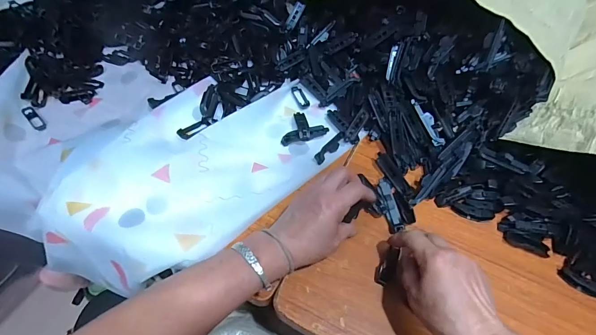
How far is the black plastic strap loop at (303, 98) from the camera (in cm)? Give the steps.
Edge pixels: (293, 86), (306, 108)
Real size ≈ 4.5 cm
Size in pixels = √((306 − 293)² + (108 − 86)²) = 26 px
Focal length ≈ 330 px
Distance from the camera = focal length × real size / size in pixels = 330 × 4.5 / 26 = 57.1 cm
